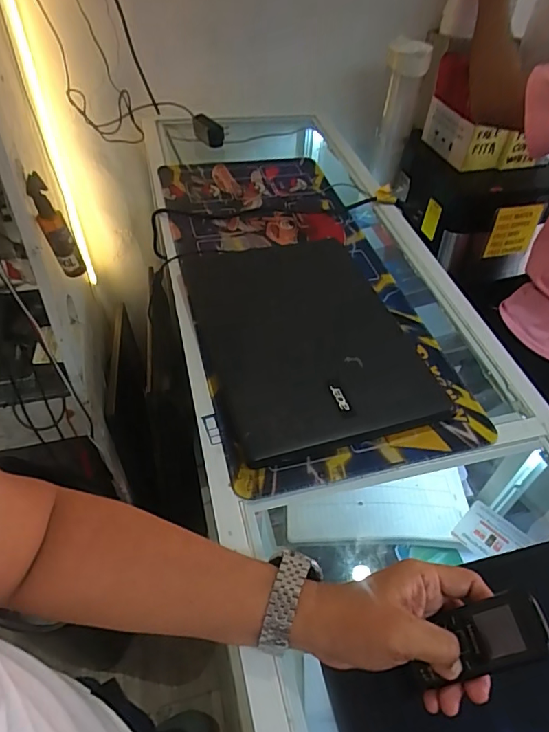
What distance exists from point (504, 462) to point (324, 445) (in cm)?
31.7

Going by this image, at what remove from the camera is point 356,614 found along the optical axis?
32.9cm

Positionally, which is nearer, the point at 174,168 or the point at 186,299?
the point at 186,299

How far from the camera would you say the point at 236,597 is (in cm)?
35.1

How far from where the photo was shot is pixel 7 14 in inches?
32.88

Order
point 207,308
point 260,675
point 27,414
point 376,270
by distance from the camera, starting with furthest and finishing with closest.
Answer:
point 27,414, point 376,270, point 207,308, point 260,675

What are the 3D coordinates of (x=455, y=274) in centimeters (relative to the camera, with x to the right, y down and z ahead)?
(42.6, -21.4, 113.7)

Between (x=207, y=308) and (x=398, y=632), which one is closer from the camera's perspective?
(x=398, y=632)

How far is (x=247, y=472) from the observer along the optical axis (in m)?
0.483

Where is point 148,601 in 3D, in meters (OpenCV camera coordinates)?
(-0.094, 0.174, 0.355)

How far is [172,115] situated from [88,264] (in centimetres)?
41.2

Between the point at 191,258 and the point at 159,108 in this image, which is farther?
the point at 159,108

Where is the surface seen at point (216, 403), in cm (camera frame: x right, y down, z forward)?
(-6.4, 4.3, 54.6)

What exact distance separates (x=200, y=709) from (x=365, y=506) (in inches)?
35.98

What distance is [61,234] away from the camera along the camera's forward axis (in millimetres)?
781

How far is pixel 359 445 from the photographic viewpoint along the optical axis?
50.9 cm

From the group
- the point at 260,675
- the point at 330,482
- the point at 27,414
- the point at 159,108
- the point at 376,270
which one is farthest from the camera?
the point at 159,108

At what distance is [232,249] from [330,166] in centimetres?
47.7

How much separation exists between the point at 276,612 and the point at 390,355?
1.121ft

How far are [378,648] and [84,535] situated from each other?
23.0 cm

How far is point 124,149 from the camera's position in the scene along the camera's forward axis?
3.613 feet

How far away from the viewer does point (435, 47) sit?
1.054m

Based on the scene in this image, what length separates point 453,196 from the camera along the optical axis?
1.063 metres
